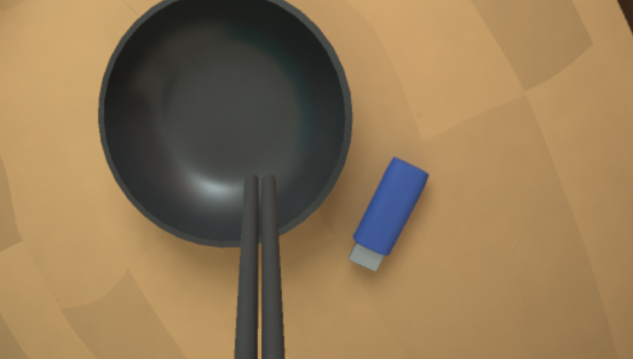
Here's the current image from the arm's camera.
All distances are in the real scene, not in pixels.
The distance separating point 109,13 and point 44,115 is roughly 2.6 inches.
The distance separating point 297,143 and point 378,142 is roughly 1.5 inches.
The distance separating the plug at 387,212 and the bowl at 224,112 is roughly 3.4 inches.
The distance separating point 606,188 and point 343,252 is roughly 5.5 inches.
